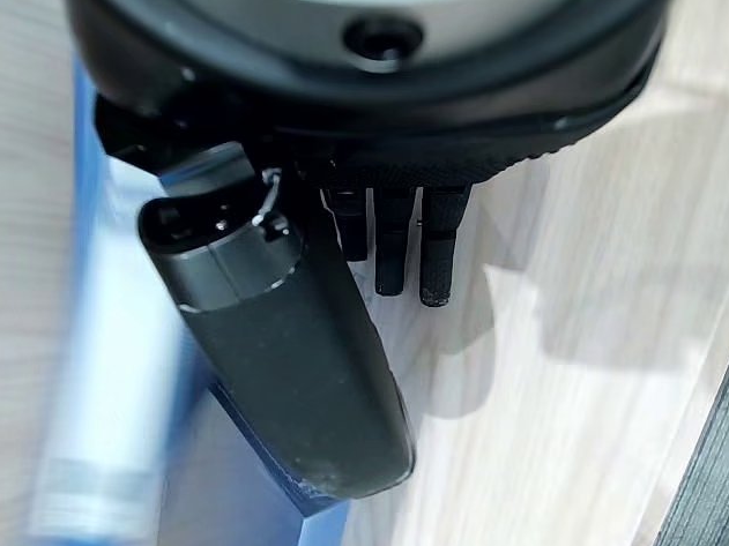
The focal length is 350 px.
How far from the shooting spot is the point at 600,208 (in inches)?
5.57

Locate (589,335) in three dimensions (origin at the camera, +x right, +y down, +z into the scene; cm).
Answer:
(9.3, 2.6, 14.5)

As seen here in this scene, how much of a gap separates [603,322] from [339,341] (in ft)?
0.412

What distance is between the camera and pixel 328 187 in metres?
0.074

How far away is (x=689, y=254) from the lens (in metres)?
0.127

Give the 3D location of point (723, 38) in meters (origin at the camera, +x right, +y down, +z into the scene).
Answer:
(0.124, -0.081, 0.120)

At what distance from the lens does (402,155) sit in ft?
0.192

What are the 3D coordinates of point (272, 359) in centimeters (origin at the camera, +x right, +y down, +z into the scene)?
(-1.7, 1.6, 6.5)

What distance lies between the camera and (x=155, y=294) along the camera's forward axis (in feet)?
0.336

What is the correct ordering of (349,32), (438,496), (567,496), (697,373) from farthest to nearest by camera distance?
1. (438,496)
2. (567,496)
3. (697,373)
4. (349,32)

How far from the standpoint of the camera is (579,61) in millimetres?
46

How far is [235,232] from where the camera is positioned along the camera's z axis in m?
0.055

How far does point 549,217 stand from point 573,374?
0.222 feet

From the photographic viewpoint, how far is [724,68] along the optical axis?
121 millimetres

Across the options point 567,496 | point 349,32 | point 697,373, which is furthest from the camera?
point 567,496

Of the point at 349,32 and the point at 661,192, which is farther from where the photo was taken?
the point at 661,192

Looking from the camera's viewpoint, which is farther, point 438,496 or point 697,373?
point 438,496

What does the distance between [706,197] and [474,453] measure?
14.3 cm

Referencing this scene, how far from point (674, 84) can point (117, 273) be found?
19.5 centimetres

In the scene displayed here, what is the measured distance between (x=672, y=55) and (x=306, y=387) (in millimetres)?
170

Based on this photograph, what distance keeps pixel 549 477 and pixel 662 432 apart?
5.0cm

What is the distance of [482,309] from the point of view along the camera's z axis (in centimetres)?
16.7

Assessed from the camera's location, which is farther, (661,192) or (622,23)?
(661,192)
